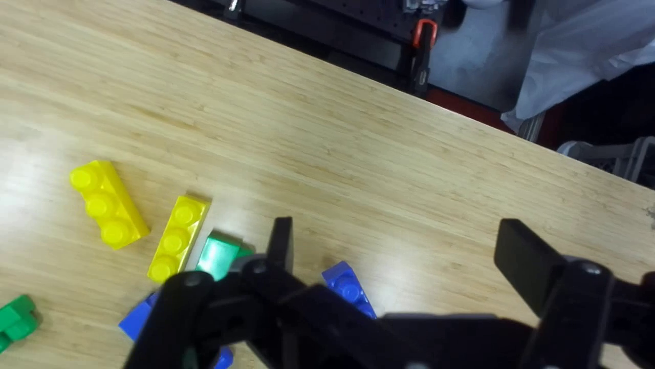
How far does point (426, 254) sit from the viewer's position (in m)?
0.51

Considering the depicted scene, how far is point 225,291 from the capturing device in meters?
0.11

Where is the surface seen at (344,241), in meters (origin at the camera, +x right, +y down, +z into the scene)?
(0.022, 0.071, 0.480)

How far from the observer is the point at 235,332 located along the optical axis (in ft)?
0.38

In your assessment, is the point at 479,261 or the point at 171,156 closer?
the point at 171,156

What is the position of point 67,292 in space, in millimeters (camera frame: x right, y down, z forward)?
(-292, 119, 423)

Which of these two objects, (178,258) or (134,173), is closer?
(178,258)

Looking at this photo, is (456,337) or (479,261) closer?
(456,337)

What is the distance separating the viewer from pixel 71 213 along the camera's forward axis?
41.9 centimetres

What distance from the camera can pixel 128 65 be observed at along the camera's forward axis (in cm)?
42.2

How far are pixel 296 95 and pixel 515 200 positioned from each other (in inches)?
13.23

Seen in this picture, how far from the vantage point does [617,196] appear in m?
0.56

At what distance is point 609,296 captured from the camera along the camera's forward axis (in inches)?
3.87

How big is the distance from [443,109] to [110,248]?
0.44 metres

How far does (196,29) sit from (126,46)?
0.08m

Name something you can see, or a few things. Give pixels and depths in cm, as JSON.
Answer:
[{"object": "blue legos", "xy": [349, 288], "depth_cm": 39.1}]

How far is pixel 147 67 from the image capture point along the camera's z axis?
0.43 meters

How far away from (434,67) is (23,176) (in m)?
0.53
